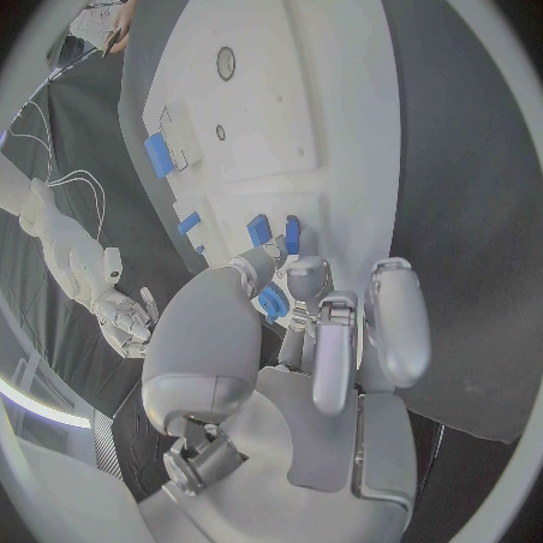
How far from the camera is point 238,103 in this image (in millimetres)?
102

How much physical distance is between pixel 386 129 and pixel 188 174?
10.30 inches

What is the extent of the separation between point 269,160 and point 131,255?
124.8 centimetres

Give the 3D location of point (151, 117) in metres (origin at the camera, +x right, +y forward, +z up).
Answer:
(-0.217, 0.202, 0.227)

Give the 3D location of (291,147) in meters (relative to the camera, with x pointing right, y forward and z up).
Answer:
(0.013, 0.099, 0.068)

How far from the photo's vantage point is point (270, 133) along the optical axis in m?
0.102

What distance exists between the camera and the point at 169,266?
1.155 meters

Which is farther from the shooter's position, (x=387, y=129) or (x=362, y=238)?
(x=362, y=238)

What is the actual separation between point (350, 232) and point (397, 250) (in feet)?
0.125

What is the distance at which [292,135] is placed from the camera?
0.094 meters

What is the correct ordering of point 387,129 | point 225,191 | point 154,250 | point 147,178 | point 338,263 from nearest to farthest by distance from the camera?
1. point 387,129
2. point 338,263
3. point 225,191
4. point 147,178
5. point 154,250

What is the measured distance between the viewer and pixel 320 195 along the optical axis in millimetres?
112

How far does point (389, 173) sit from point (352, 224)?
0.041 m

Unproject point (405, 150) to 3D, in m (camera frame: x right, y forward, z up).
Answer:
(0.076, 0.065, 0.055)

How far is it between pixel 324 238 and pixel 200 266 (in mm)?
482

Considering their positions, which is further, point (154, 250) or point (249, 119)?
point (154, 250)

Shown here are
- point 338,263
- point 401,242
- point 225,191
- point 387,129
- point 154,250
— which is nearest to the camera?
point 387,129

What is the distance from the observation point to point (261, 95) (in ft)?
0.290

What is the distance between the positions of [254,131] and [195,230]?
23.5 cm

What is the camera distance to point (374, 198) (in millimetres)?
90

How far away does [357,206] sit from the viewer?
0.329 ft

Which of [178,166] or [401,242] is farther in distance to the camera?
[178,166]

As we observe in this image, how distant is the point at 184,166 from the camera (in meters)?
0.175
